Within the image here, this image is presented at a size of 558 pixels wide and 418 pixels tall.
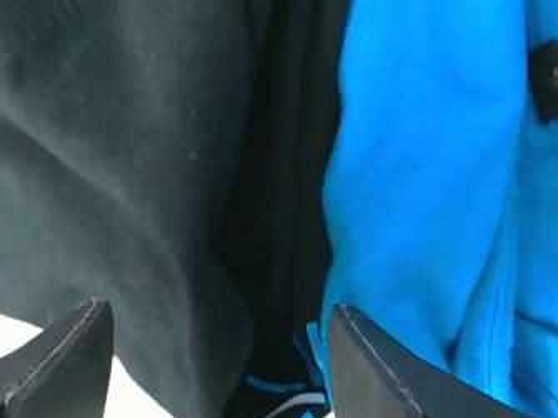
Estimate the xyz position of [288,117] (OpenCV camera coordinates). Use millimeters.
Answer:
(2, -21, 154)

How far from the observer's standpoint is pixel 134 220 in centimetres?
15.7

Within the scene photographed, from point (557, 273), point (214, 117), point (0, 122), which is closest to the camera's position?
point (214, 117)

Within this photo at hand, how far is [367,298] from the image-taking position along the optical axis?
0.492 ft

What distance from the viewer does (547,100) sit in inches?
5.96

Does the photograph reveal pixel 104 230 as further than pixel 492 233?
Yes

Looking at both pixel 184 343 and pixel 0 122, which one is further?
pixel 0 122

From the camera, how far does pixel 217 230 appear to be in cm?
14.9

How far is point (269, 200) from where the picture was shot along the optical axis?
0.162 m

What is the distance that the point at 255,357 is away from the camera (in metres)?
0.179

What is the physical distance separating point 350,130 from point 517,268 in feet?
0.177

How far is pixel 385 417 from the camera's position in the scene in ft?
0.310

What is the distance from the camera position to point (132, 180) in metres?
0.146

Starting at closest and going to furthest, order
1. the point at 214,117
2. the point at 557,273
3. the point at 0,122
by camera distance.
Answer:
the point at 214,117 < the point at 557,273 < the point at 0,122

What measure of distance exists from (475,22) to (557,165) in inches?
1.60

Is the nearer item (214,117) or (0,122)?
(214,117)

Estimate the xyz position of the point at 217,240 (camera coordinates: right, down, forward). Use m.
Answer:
(-0.014, 0.007, 0.150)

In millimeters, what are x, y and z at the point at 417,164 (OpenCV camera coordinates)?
(30, -10, 147)

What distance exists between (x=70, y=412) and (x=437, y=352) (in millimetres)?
83

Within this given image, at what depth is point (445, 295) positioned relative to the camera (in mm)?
148

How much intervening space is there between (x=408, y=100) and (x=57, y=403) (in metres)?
0.097

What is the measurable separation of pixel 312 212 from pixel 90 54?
0.066 m

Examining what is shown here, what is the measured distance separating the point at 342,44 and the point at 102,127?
0.059 metres
